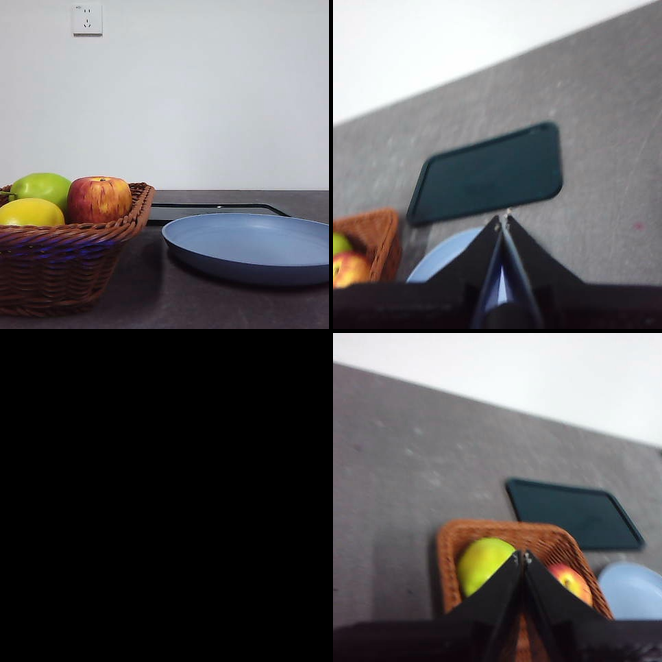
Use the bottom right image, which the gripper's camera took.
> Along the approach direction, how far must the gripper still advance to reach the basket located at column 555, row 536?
About 27.8 cm
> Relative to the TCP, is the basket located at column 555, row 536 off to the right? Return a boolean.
True
